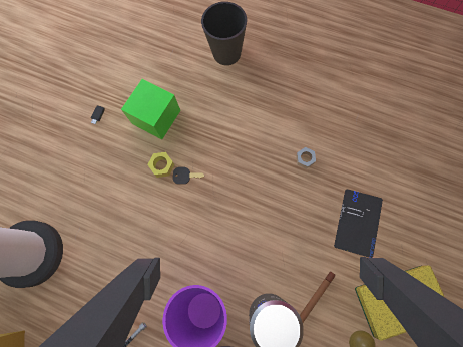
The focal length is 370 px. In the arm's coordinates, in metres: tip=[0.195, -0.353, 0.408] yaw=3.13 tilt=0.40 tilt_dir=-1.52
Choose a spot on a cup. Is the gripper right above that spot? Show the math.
Cup: pixel (194, 320)
Where the gripper would land: (250, 270)
Offset right in the picture ≈ -0.074 m
Offset up in the picture ≈ -0.062 m
Picture right, in the arm's axes = (cos(yaw), sin(yaw)) = (cos(3.13), sin(3.13)) = (-1.000, 0.012)
Picture up, in the arm's axes = (-sin(yaw), cos(yaw)) = (-0.012, -1.000)
Move = offset right · picture right + offset up · picture up = -0.074 · (-1.000, 0.012) + (-0.062) · (-0.012, -1.000) = (0.075, 0.061) m
Goal = tip + move = (0.195, -0.353) + (0.075, 0.061) = (0.270, -0.292) m
Length of the move = √(0.075² + 0.061²) = 0.097 m
Lined up (within 0.02 m)? 0.097 ≥ 0.02, so no
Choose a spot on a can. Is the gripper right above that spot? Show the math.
Can: pixel (275, 326)
Where the gripper would land: (250, 270)
Offset right in the picture ≈ 0.022 m
Offset up in the picture ≈ -0.053 m
Picture right, in the arm's axes = (cos(yaw), sin(yaw)) = (cos(3.13), sin(3.13)) = (-1.000, 0.012)
Picture up, in the arm's axes = (-sin(yaw), cos(yaw)) = (-0.012, -1.000)
Move = offset right · picture right + offset up · picture up = 0.022 · (-1.000, 0.012) + (-0.053) · (-0.012, -1.000) = (-0.021, 0.053) m
Goal = tip + move = (0.195, -0.353) + (-0.021, 0.053) = (0.174, -0.300) m
Length of the move = √((-0.021)² + 0.053²) = 0.057 m
Lined up (within 0.02 m)? 0.057 ≥ 0.02, so no
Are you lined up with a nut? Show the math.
Nut: pixel (309, 153)
Where the gripper would land: (250, 270)
Offset right in the picture ≈ 0.089 m
Offset up in the picture ≈ 0.164 m
Picture right, in the arm's axes = (cos(yaw), sin(yaw)) = (cos(3.13), sin(3.13)) = (-1.000, 0.012)
Picture up, in the arm's axes = (-sin(yaw), cos(yaw)) = (-0.012, -1.000)
Move = offset right · picture right + offset up · picture up = 0.089 · (-1.000, 0.012) + 0.164 · (-0.012, -1.000) = (-0.091, -0.163) m
Goal = tip + move = (0.195, -0.353) + (-0.091, -0.163) = (0.104, -0.516) m
Length of the move = √((-0.091)² + (-0.163)²) = 0.187 m
Lined up (within 0.02 m)? 0.187 ≥ 0.02, so no
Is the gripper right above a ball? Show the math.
Ball: pixel (362, 344)
Where the gripper would land: (250, 270)
Offset right in the picture ≈ 0.133 m
Offset up in the picture ≈ -0.085 m
Picture right, in the arm's axes = (cos(yaw), sin(yaw)) = (cos(3.13), sin(3.13)) = (-1.000, 0.012)
Picture up, in the arm's axes = (-sin(yaw), cos(yaw)) = (-0.012, -1.000)
Move = offset right · picture right + offset up · picture up = 0.133 · (-1.000, 0.012) + (-0.085) · (-0.012, -1.000) = (-0.132, 0.087) m
Goal = tip + move = (0.195, -0.353) + (-0.132, 0.087) = (0.063, -0.266) m
Length of the move = √((-0.132)² + 0.087²) = 0.158 m
Lined up (within 0.02 m)? 0.158 ≥ 0.02, so no
